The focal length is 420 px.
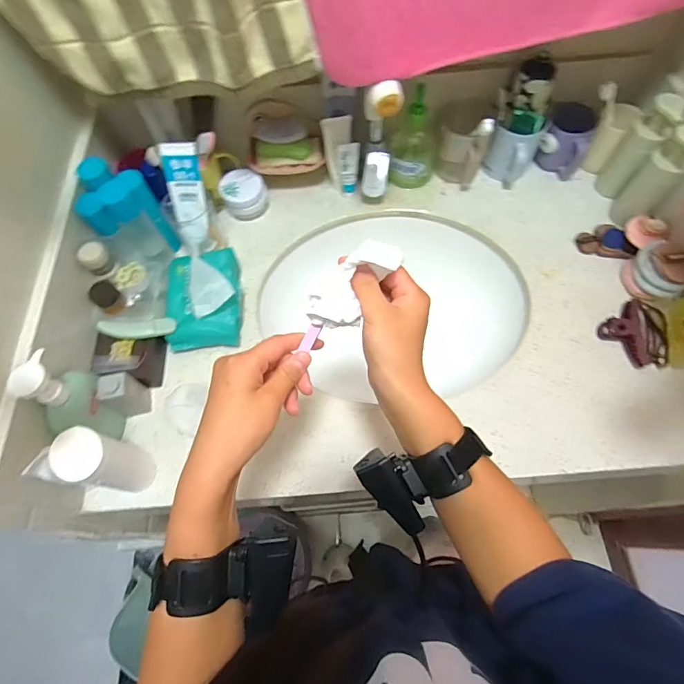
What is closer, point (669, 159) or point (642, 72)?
point (669, 159)

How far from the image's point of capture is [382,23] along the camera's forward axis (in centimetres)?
44.2

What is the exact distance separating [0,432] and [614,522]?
1356 mm

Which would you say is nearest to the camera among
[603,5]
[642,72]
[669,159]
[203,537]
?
[203,537]

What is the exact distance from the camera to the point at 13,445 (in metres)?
0.446

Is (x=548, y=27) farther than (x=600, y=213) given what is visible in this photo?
No

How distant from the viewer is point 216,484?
0.288m

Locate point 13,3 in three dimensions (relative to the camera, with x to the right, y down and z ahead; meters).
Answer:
(-0.332, -0.342, 0.423)

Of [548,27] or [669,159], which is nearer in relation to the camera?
[548,27]

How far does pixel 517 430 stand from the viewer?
1.860 ft

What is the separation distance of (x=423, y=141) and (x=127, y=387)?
59.5 cm

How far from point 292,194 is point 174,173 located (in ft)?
0.715

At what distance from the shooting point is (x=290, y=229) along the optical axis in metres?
0.737

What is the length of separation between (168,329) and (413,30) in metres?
0.481

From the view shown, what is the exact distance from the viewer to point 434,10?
1.474 ft

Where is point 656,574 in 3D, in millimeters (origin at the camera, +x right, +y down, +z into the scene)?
(761, 563, 1014)

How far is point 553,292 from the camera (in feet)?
2.122

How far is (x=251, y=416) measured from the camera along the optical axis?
298mm

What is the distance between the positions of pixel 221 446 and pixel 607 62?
81.4 centimetres

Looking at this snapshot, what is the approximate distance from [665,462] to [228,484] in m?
0.547

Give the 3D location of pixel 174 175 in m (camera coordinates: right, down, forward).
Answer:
(-0.244, -0.243, 0.610)

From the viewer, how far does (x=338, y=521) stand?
1.253m

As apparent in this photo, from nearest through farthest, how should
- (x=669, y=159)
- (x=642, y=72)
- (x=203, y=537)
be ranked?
1. (x=203, y=537)
2. (x=669, y=159)
3. (x=642, y=72)
